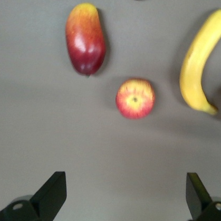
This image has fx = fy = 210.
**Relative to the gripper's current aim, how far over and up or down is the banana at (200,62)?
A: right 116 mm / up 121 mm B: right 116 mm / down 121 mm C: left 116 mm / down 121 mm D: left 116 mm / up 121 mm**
A

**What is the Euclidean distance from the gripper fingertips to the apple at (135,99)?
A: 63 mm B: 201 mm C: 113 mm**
B

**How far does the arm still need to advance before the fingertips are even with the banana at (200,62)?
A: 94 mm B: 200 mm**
B

